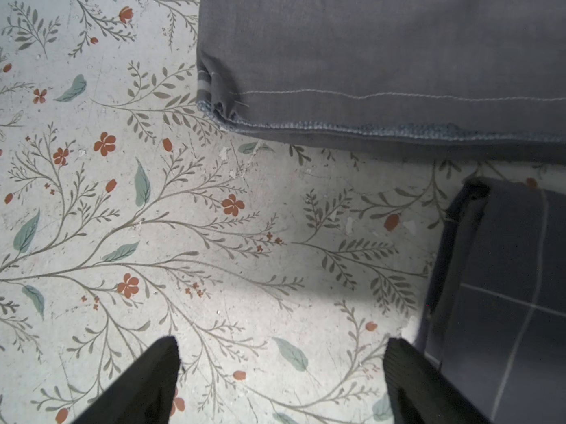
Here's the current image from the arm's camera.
### Could you estimate how far the grey cloth at pixel (434, 42) is from the camera (cm)? Reply in plain English.
The grey cloth at pixel (434, 42) is at a depth of 15 cm.

### Estimate the distance from the camera to the floral mat at pixel (74, 210). Answer in cm. Reply in plain English.
The floral mat at pixel (74, 210) appears at a camera distance of 20 cm.

### Kindly provide the distance between the checked cloth at pixel (560, 316) and the floral mat at pixel (74, 210). Answer in cm. Reply in plain English.
The floral mat at pixel (74, 210) lies at a distance from the checked cloth at pixel (560, 316) of about 30 cm.

### What is the depth value of the checked cloth at pixel (560, 316) (cm)? Reply in plain English.
The camera sees the checked cloth at pixel (560, 316) at a depth of 14 cm.

### Measure the straight-line distance from the grey cloth at pixel (434, 42) to pixel (525, 332). Answer in cm. Reply in plain English.
The distance of the grey cloth at pixel (434, 42) from pixel (525, 332) is about 15 cm.

### Length of the straight line joining pixel (421, 152) and pixel (427, 350) (cm)? Reply in plain English.
The estimated distance from pixel (427, 350) to pixel (421, 152) is 11 cm.

### Give me the range from the camera to pixel (493, 337). Answer in cm. Reply in plain English.
Pixel (493, 337) lies at roughly 14 cm from the camera.

### camera to pixel (525, 332) distance pls
Answer in cm. Reply in plain English.
In camera coordinates, pixel (525, 332) has a depth of 14 cm.

